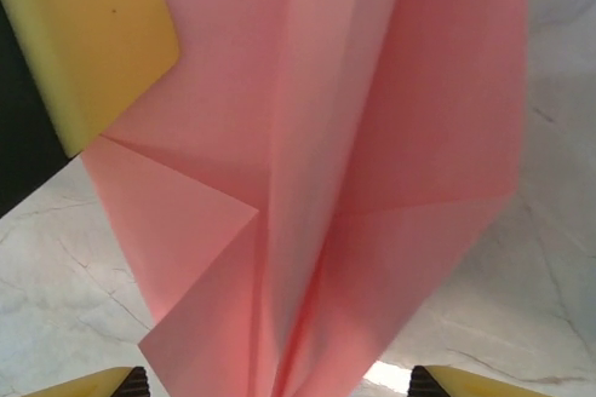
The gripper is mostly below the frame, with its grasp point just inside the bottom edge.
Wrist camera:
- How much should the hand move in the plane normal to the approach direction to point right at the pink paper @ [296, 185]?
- right: 4 mm / up: 33 mm
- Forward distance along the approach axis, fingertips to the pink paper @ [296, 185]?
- 24 mm
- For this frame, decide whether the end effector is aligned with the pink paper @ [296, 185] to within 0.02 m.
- no
